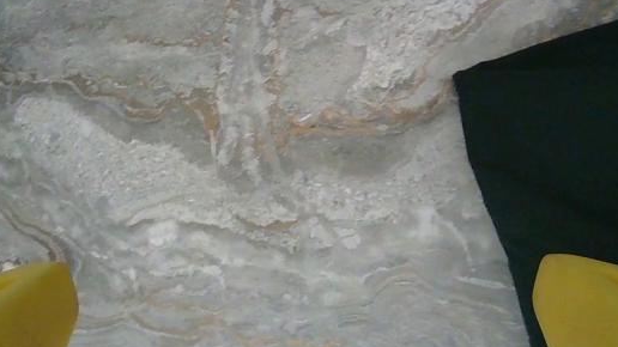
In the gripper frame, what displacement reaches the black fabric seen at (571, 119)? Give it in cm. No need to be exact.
Right 14cm / down 4cm / forward 14cm
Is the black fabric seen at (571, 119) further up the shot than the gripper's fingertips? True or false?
True
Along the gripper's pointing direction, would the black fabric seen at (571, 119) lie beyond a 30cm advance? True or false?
False
